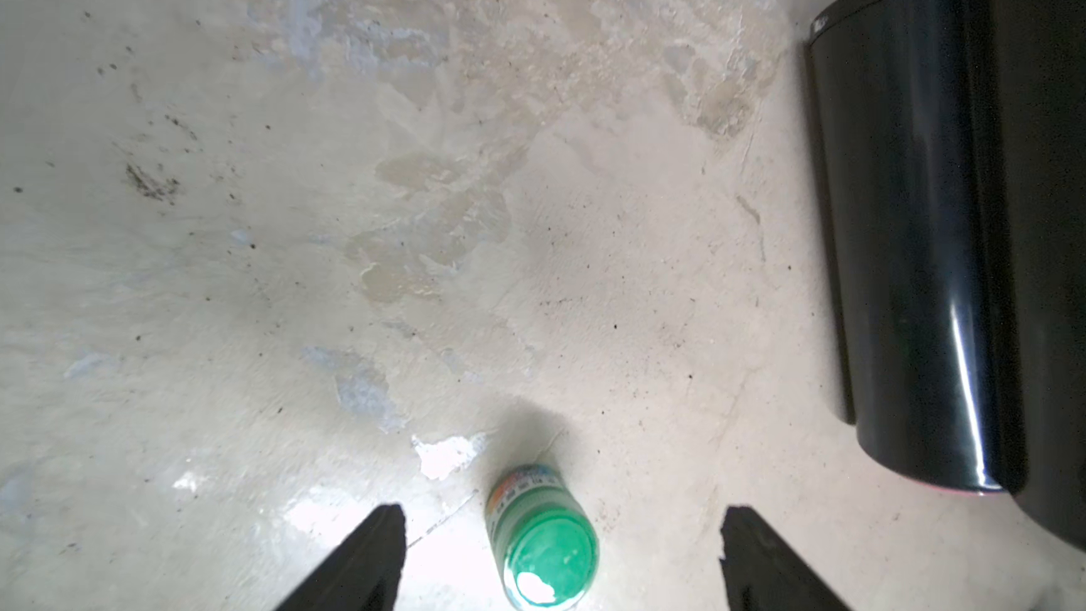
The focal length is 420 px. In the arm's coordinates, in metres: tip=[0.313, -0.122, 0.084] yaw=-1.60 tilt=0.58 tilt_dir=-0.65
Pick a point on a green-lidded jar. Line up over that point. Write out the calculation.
Green-lidded jar: at (539, 527)
Going straight down, the gripper lands at: (504, 430)
Offset right in the picture: about 0.004 m
Offset up in the picture: about -0.020 m
Picture right, in the arm's axes = (cos(yaw), sin(yaw)) = (cos(-1.60), sin(-1.60)) = (-0.029, -1.000)
Picture up, in the arm's axes = (-sin(yaw), cos(yaw)) = (1.000, -0.029)
Move = offset right * picture right + offset up * picture up = 0.004 * (-0.029, -1.000) + (-0.020) * (1.000, -0.029) = (-0.020, -0.003) m
New position = tip + move = (0.313, -0.122) + (-0.020, -0.003) = (0.293, -0.125) m
Distance to move = sqrt((-0.020)^2 + (-0.003)^2) = 0.02022 m
Already lined up (within 0.02 m)? 0.02022 >= 0.02, so no
